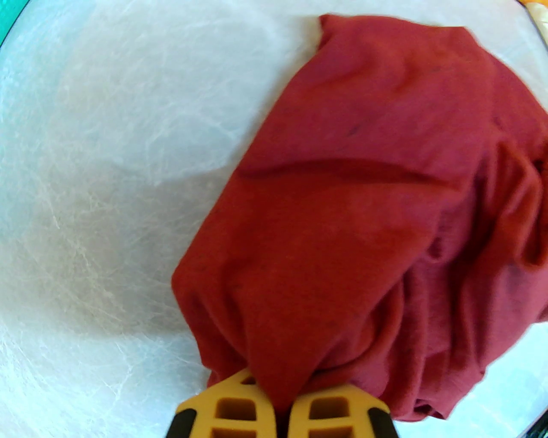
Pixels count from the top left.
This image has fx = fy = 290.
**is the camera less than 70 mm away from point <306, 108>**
No.

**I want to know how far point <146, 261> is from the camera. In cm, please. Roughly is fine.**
13

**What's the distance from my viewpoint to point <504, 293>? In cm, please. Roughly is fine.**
11

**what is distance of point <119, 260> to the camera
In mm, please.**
132

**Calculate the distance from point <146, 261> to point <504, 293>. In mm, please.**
193

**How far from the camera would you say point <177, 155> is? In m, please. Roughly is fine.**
0.14

